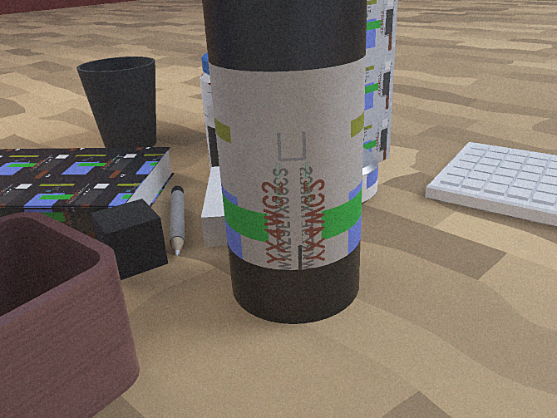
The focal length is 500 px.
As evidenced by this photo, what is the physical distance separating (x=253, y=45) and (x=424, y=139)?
15.78 inches

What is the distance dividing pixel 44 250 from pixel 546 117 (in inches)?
24.16

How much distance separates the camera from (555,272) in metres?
0.346

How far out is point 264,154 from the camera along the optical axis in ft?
0.863

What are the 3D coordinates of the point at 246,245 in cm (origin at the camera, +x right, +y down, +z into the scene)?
(-1.9, 2.2, 29.8)

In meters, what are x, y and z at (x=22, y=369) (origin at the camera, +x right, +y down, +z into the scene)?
(-0.110, 0.069, 0.219)

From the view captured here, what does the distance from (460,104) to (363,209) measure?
0.365 meters

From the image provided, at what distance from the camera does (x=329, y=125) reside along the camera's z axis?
0.848ft

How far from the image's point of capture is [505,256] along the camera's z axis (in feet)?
1.203

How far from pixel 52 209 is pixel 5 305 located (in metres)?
0.121

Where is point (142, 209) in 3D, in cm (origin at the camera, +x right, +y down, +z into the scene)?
(-10.1, 0.0, 37.5)

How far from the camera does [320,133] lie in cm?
25.8

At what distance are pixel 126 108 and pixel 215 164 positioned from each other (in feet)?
0.481

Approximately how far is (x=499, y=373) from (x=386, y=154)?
308 mm

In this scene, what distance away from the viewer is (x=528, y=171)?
1.498 ft

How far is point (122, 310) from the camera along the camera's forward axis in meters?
0.258

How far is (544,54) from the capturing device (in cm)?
100.0

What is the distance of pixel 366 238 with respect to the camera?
0.399 m
